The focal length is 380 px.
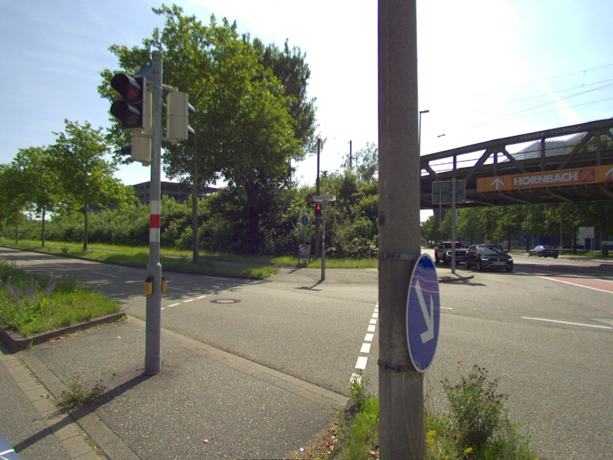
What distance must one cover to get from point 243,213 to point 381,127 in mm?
29848

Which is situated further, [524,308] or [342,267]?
[342,267]

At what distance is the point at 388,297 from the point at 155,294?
6.75m

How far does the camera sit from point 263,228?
3241 cm

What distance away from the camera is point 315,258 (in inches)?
1011

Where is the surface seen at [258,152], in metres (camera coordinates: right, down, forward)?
(-2.41, -3.76, 18.96)

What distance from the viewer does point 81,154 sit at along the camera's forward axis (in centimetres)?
3120

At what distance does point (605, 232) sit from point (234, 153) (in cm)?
5294

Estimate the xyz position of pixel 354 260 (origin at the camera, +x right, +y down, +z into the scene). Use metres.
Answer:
(3.19, 1.96, 25.78)

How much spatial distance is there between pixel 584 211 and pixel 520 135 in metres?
29.0

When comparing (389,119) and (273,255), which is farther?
(273,255)

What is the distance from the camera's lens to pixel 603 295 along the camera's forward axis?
1286 cm

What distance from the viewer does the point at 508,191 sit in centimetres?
2801

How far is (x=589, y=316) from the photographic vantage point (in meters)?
9.11

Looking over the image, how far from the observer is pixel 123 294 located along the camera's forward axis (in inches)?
395

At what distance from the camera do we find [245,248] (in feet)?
110

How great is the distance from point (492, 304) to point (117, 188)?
103 feet

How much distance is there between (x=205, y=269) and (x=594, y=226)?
5795 centimetres

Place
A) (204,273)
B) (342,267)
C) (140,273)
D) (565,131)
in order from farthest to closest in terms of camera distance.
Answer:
(565,131) > (342,267) > (140,273) > (204,273)

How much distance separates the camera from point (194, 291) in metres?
11.4

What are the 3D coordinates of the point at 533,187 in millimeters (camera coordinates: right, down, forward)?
(15040, -2770, 26626)

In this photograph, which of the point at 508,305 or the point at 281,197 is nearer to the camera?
the point at 508,305

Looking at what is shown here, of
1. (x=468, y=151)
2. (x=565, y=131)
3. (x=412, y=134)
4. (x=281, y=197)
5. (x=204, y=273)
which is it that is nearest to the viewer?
(x=412, y=134)
